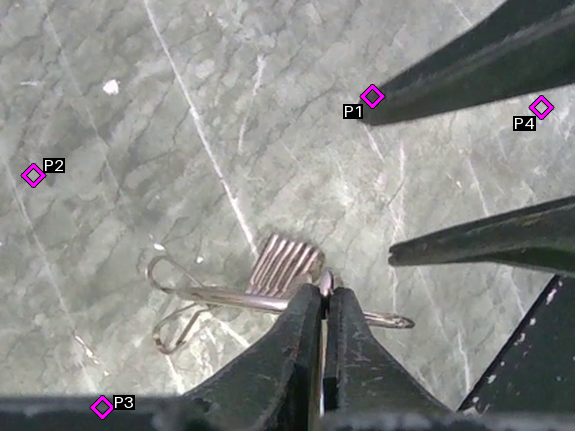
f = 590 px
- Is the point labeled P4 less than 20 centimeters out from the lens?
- no
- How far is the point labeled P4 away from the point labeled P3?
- 33.5 centimeters
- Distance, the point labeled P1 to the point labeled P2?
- 14.8 centimeters
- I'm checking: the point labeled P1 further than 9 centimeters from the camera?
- yes
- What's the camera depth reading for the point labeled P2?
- 23.9 centimeters
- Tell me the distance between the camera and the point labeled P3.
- 3.6 centimeters
